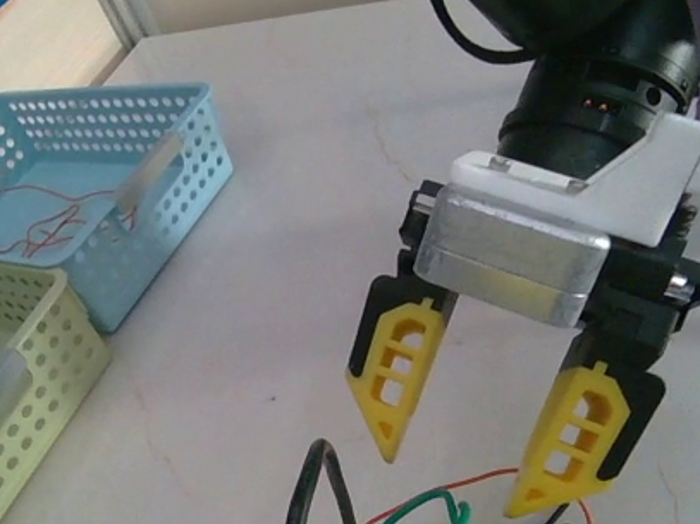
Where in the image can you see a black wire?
[308, 480]

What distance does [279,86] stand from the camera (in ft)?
2.232

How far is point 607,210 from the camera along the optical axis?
0.162m

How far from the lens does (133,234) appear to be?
1.576 ft

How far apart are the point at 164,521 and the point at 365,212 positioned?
0.260 m

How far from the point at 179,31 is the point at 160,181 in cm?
47.0

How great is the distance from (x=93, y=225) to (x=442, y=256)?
32.8cm

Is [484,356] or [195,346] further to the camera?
[195,346]

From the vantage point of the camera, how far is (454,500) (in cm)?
33.0

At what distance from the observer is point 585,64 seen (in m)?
0.228

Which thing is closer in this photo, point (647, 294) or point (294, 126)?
point (647, 294)

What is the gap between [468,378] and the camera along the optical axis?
1.256 feet

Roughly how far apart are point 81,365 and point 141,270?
0.091m

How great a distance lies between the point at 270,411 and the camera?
40.1cm

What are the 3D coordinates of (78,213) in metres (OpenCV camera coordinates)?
(-0.251, -0.045, 0.609)

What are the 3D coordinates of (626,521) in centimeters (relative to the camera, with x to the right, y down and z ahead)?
(12.5, 11.7, 30.8)

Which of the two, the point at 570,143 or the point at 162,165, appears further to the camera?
the point at 162,165

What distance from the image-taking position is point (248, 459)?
1.249ft
